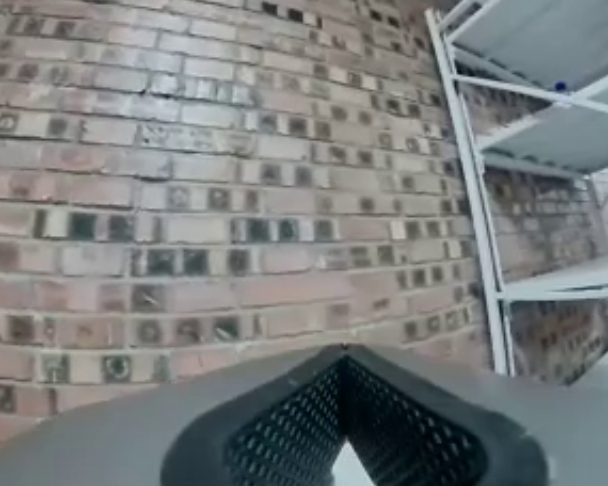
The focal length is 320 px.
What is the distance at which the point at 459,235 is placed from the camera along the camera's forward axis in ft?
2.830

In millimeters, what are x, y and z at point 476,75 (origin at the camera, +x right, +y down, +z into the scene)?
(683, -649, 1045)

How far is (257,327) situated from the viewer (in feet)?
2.075

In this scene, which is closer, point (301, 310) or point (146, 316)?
point (146, 316)

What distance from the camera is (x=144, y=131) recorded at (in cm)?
59.5

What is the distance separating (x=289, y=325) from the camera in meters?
0.654

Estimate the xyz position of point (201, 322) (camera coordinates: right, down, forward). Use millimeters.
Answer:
(-187, 149, 597)

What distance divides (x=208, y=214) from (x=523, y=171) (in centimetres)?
111.3

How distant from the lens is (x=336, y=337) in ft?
2.253

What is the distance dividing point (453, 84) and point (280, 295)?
2.697 ft

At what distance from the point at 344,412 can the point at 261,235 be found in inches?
22.28

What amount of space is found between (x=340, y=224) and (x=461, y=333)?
0.457 meters

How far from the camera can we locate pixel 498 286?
80.2 centimetres

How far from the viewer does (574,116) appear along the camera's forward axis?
2.037 ft

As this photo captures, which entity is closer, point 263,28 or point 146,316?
point 146,316

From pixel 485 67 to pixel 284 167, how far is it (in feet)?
3.115

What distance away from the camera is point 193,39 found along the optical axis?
0.649m

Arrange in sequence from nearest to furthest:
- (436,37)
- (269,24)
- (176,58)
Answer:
(176,58), (269,24), (436,37)

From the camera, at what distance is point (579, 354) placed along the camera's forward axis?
3.377 feet

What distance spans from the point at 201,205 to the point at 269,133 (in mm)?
223

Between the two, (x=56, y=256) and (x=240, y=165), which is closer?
(x=56, y=256)

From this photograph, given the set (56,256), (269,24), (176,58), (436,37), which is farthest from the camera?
(436,37)

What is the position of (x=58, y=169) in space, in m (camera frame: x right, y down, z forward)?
(-0.462, -0.116, 0.529)
